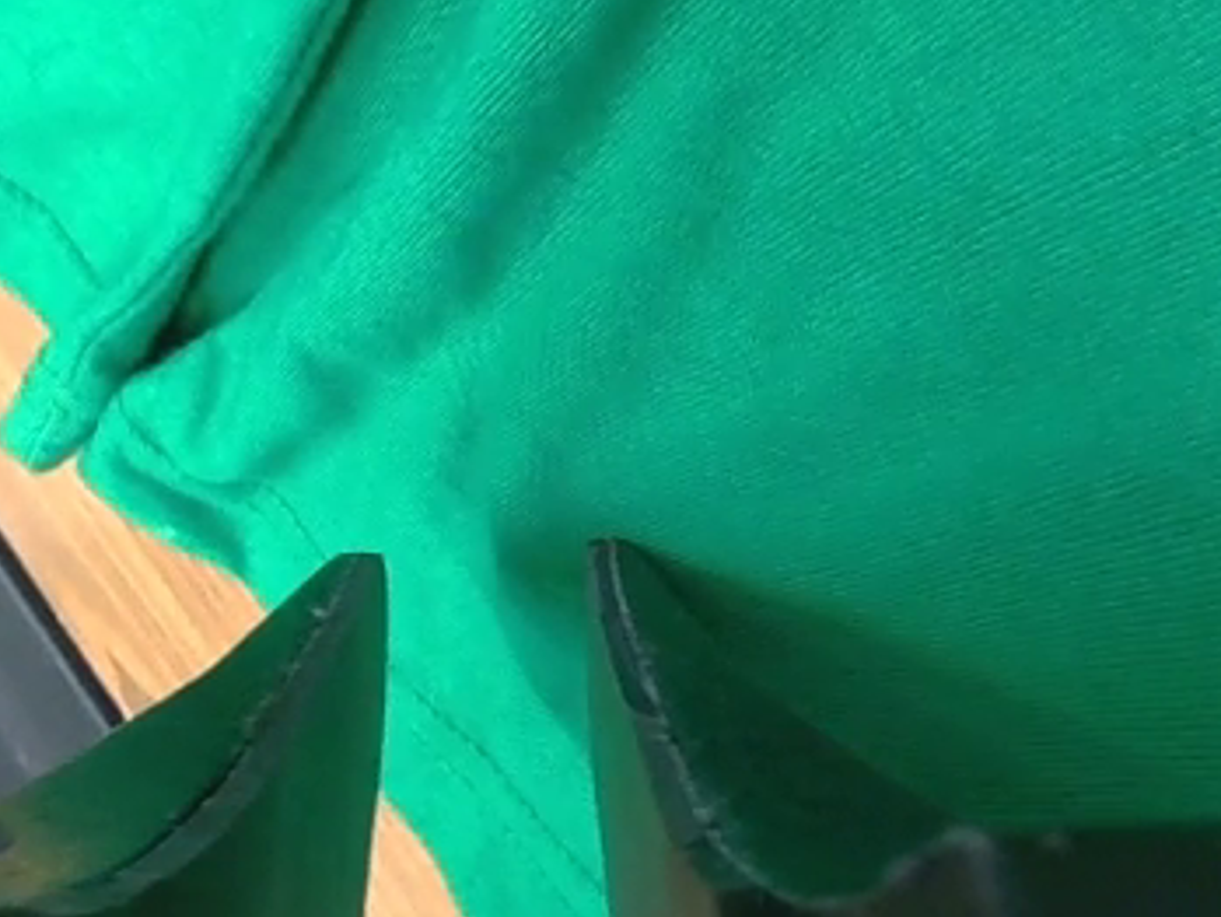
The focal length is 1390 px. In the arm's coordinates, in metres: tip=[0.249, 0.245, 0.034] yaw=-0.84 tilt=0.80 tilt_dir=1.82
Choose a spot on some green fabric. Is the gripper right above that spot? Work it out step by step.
Green fabric: at (925, 85)
Spot straight below the gripper: (527, 544)
Gap right in the picture ≈ 0.040 m
Gap up in the picture ≈ 0.061 m
Picture right, in the arm's axes = (cos(yaw), sin(yaw)) = (cos(-0.84), sin(-0.84)) = (0.667, -0.745)
Picture up, in the arm's axes = (-sin(yaw), cos(yaw)) = (0.745, 0.667)
Move = gap right * picture right + gap up * picture up = 0.040 * (0.667, -0.745) + 0.061 * (0.745, 0.667) = (0.072, 0.011) m
New position = tip + move = (0.249, 0.245) + (0.072, 0.011) = (0.321, 0.256) m
Length of the move = sqrt(0.072^2 + 0.011^2) = 0.073 m
Lined up (within 0.02 m)? 0.073 >= 0.02, so no
